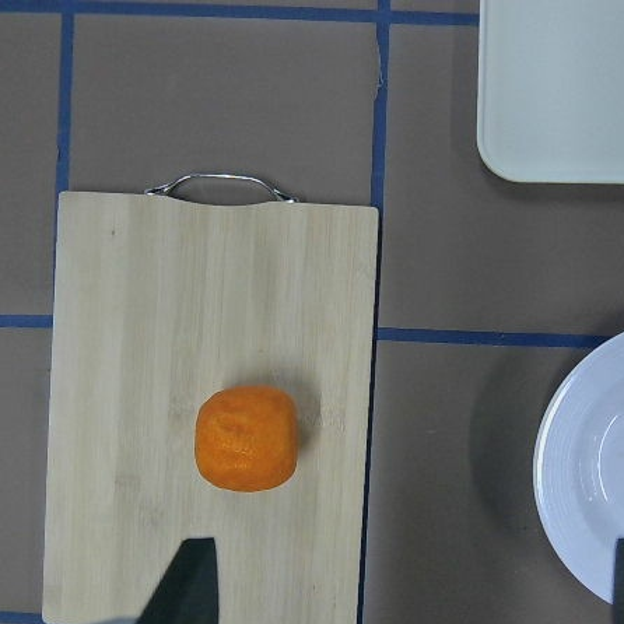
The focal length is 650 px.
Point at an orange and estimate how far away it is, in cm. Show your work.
Location: (245, 427)
Endpoints: (246, 386), (246, 491)
Size in pixels = 491 - 386 = 105 px
Actual size ≈ 7.2 cm
Depth = focal length · actual size / size in pixels = 650 · 7.2 / 105 = 44.6 cm
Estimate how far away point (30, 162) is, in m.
0.498
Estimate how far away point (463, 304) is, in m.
0.497
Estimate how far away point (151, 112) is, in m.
0.495
